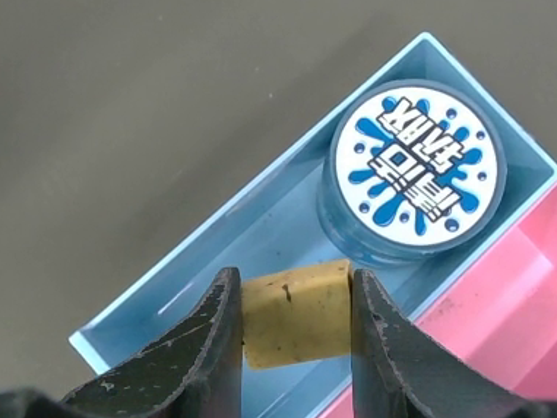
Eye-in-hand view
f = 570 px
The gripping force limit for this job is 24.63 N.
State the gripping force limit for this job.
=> 24.63 N
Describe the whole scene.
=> A dark gripper holds a small tan block with dark specks above a light blue tray. Inside the tray is a round blue container with a white label showing blue splashes and Korean lettering. Part of a pink tray is next to the blue one, and both are on a plain grey-brown surface.
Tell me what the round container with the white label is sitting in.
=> The round container is in the light blue tray.
How far off is the tan eraser at (296, 317) from whoever took this picture? Measure in cm. A rough figure will do.
=> The camera is separated from the tan eraser at (296, 317) by 14 centimeters.
I need the actual distance from the light blue tray at (266, 230) to the tan eraser at (296, 317), not the on-screen one. Measure in cm. A rough figure will do.
=> The Euclidean distance from the light blue tray at (266, 230) to the tan eraser at (296, 317) measures 13 centimeters.
Judging from the image, how far is the point at (417, 167) from the point at (144, 401)? Measure in cm. A rough figure will do.
=> The vector from the point at (417, 167) to the point at (144, 401) has a length of 15 centimeters.
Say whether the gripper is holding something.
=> Yes, the gripper is holding something between its fingers.
